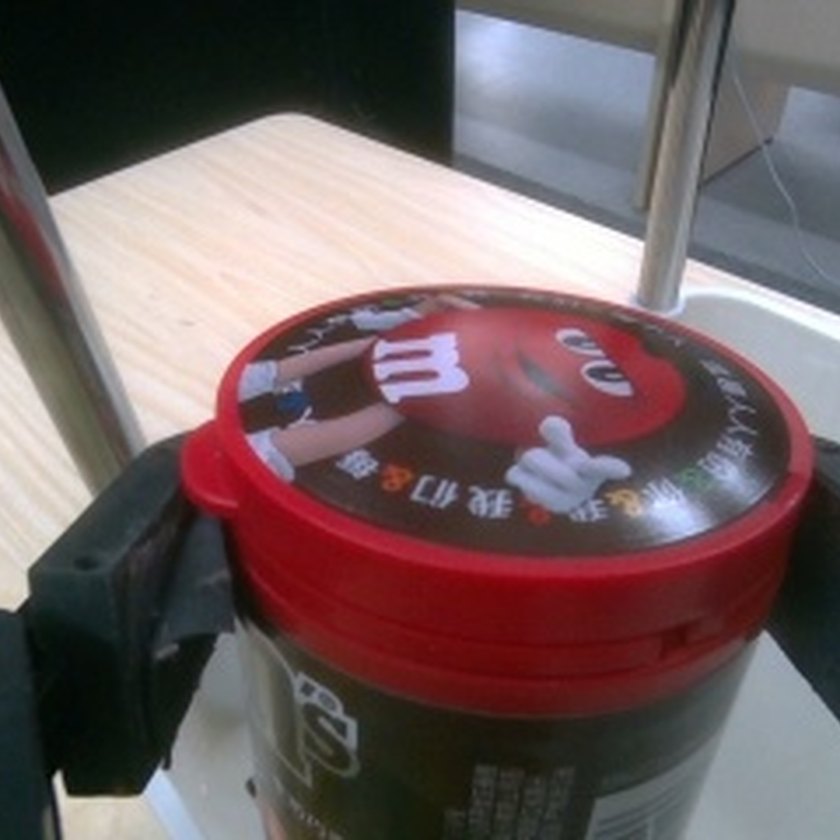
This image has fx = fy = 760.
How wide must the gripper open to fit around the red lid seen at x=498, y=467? 0.061 meters
